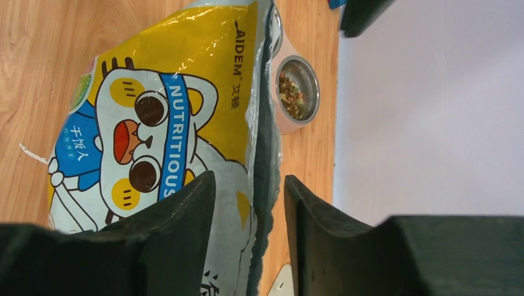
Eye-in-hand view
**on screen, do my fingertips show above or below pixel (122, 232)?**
above

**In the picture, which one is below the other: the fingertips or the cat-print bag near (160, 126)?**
the fingertips

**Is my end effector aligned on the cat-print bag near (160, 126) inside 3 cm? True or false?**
false

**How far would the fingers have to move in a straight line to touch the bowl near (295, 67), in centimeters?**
43.6

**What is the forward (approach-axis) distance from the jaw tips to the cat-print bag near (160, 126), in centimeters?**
5.3

